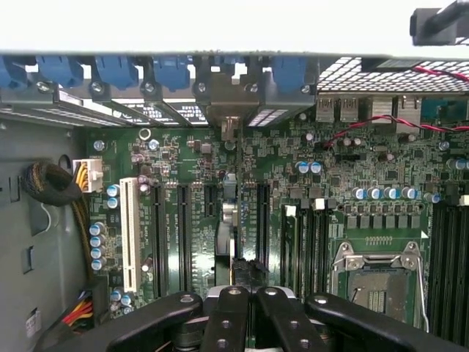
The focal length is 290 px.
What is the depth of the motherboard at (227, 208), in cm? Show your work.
True span ≈ 27.5 cm
Endpoints: (90, 203), (433, 216)
Span in pixels = √((433 − 90)² + (216 − 203)²) = 343 px
Distance = focal length × true span / span in pixels = 290 × 27.5 / 343 = 23.3 cm
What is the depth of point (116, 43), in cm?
7.0
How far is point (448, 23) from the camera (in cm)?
7.0
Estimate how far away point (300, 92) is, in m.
0.114
